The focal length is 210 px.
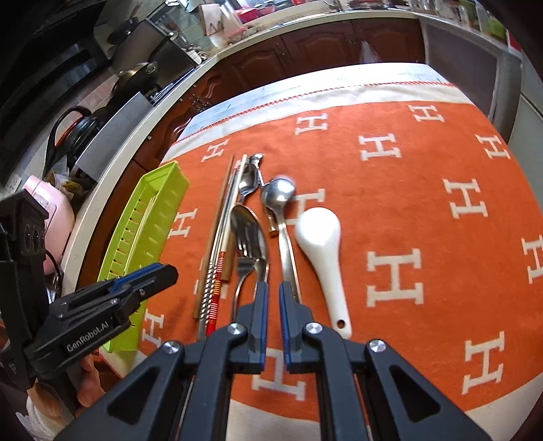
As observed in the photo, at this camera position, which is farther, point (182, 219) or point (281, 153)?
point (182, 219)

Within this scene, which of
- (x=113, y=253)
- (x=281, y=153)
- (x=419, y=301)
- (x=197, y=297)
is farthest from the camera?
(x=113, y=253)

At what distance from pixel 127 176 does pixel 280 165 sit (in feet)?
1.450

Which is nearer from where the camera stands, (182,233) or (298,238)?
(298,238)

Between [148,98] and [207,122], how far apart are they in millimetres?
418

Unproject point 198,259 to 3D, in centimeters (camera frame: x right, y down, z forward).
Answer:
(-8.6, 2.9, 23.3)

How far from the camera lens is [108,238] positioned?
386 mm

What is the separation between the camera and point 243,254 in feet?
0.666

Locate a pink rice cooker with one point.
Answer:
(54,210)

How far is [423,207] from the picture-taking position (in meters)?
0.150

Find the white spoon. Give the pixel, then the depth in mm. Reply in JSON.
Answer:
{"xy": [322, 244], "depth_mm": 157}

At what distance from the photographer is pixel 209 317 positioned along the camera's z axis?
0.184 metres

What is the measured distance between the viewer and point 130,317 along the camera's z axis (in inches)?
8.24

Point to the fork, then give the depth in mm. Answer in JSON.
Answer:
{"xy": [248, 258], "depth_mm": 200}

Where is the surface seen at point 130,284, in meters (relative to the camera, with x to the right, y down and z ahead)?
(-0.103, 0.037, 0.123)

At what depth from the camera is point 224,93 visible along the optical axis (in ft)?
2.810

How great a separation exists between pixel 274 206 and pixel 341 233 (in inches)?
2.79

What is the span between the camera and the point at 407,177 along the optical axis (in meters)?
0.169

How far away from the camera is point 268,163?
0.259 meters

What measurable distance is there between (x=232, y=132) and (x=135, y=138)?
1.057 ft
